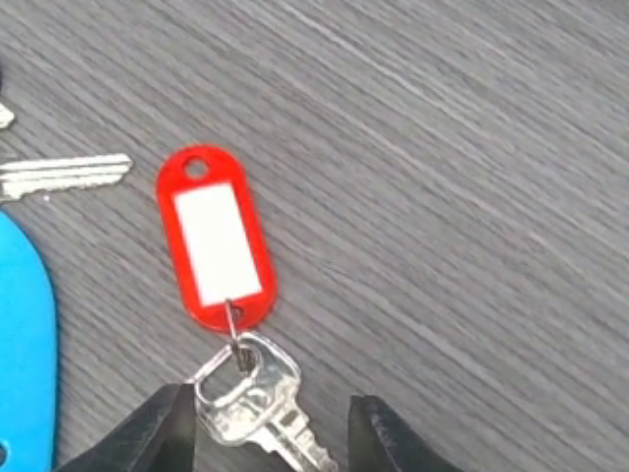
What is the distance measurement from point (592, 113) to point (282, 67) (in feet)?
0.26

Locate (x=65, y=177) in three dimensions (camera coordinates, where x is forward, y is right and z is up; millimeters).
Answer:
(189, -61, 14)

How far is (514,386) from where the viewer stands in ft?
0.57

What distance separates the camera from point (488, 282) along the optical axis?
18.4 centimetres

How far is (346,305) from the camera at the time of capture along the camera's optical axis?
180 millimetres

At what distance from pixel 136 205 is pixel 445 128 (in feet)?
0.26

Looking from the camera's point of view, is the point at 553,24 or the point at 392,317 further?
the point at 553,24

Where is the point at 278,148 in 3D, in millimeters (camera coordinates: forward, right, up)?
(195, -9, 21)

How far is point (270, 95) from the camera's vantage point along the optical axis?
20.1 cm

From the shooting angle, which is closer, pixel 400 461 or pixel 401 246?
pixel 400 461

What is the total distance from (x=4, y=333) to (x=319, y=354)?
71mm

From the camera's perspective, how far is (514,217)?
19.1 centimetres

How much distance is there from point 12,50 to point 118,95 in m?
0.03

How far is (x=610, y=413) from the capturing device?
0.17 m

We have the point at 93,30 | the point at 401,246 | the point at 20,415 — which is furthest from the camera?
the point at 93,30

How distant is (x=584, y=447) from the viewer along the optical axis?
169 millimetres

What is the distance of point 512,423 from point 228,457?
0.06 meters

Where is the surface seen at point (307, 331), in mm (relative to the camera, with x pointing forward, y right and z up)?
(177, -2, -22)

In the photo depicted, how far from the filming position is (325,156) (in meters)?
0.20

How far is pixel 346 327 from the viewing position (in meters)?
0.18

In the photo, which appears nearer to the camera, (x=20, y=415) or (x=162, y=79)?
(x=20, y=415)

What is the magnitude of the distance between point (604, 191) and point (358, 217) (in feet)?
0.20

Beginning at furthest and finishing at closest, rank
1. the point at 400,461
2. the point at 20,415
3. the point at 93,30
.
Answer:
the point at 93,30
the point at 20,415
the point at 400,461
